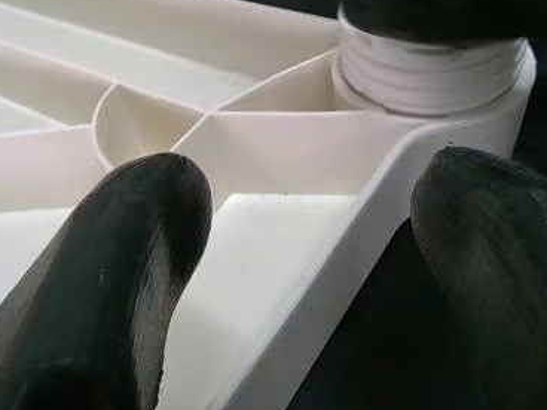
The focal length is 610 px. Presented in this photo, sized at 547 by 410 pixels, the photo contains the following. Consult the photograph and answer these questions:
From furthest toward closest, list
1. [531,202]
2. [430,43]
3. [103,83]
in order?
[103,83] > [430,43] > [531,202]

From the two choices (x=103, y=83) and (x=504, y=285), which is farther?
(x=103, y=83)

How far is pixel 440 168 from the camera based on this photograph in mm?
93

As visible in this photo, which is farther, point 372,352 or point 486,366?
point 372,352

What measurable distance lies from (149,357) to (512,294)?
0.04 metres

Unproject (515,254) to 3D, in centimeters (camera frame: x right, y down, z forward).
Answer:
(2.7, 0.6, 7.0)

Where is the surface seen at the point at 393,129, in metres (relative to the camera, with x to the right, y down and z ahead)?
(0.030, -0.019, 0.150)

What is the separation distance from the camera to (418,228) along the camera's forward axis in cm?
10.4

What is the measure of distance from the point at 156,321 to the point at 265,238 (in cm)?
8.7

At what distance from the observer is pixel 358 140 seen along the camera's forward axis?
15.4cm

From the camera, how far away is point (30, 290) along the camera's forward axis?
66 millimetres

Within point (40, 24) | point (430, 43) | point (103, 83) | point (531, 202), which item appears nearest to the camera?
point (531, 202)

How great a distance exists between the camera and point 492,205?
0.249 feet

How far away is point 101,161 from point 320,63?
6.6cm

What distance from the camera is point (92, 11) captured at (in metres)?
0.24

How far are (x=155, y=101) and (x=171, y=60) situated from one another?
6.9 centimetres

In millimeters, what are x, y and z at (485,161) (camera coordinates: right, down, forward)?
(30, -6, 88)

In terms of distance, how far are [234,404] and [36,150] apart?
9.1 centimetres

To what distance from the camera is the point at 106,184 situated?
0.08m

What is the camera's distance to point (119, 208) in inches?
3.00

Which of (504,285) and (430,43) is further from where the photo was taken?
(430,43)

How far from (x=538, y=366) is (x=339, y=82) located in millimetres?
103

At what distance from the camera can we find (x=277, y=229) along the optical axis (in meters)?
0.16
